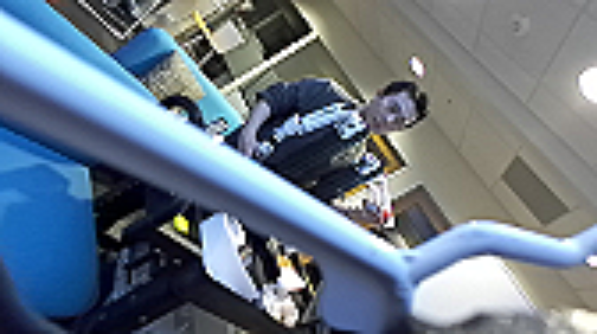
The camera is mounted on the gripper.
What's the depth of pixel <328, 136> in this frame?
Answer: 137 cm or so.
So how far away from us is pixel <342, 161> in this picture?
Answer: The camera is 142 cm from pixel <342, 161>.
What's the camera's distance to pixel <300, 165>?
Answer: Pixel <300, 165> sits about 139 cm away.
